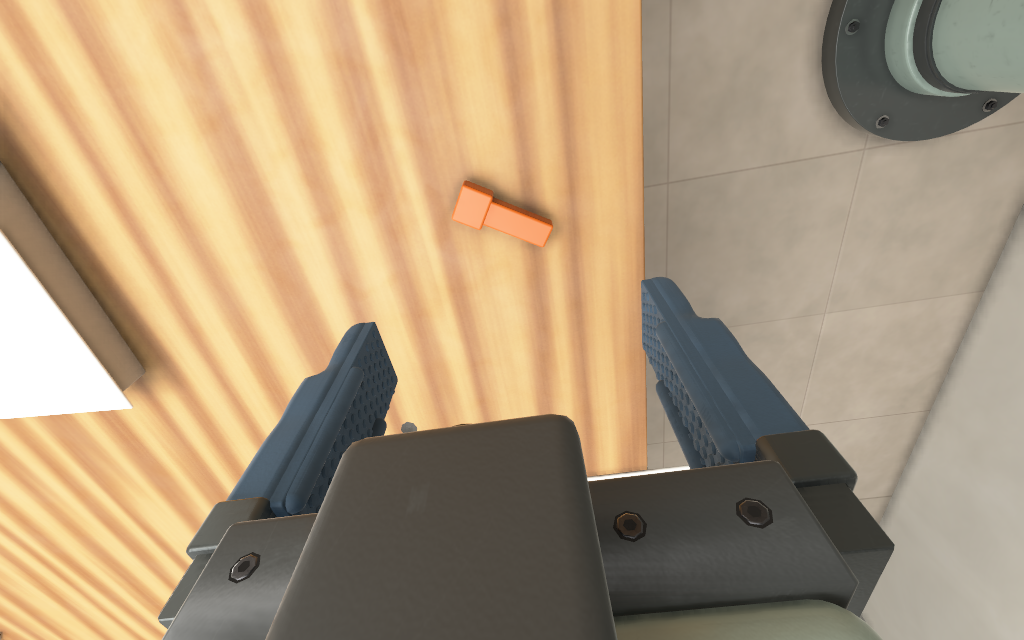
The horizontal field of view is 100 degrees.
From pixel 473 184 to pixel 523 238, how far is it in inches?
1.97

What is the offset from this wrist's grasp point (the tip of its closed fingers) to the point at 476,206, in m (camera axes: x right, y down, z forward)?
(-0.024, -0.081, 0.130)

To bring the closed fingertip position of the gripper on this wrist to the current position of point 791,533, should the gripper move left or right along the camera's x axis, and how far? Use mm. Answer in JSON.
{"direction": "right", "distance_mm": 38}

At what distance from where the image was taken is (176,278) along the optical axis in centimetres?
33.3

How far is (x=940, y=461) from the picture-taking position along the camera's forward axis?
1409 millimetres

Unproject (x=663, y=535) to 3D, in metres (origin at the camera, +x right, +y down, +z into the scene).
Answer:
(0.022, 0.031, 0.061)

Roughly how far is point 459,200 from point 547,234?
6.5cm

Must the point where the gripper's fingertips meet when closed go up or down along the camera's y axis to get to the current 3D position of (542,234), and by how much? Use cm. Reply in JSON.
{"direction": "up", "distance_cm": 6.5}

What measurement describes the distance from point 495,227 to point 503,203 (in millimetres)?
17

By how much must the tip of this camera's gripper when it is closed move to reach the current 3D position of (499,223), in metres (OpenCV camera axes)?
(-0.008, -0.072, 0.138)

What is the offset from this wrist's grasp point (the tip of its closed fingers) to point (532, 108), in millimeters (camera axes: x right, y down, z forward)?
(13, -139, 114)

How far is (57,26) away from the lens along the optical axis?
249mm

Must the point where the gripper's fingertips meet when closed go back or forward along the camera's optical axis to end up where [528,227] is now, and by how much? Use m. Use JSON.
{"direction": "forward", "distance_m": 0.140}

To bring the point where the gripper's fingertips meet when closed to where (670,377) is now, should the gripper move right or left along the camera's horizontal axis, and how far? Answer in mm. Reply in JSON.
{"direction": "right", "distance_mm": 47}

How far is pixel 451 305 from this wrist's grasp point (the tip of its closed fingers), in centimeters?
19.5

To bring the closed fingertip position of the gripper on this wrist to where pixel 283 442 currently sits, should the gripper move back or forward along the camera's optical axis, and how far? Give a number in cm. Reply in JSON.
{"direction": "back", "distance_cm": 5.2}

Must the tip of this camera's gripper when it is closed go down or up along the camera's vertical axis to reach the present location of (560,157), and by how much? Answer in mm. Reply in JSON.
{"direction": "up", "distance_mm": 114}

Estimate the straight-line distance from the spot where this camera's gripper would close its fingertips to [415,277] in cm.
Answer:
19.4

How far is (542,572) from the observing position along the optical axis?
3.8cm

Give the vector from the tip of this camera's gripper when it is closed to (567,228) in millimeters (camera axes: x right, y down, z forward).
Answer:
(41, -72, 155)
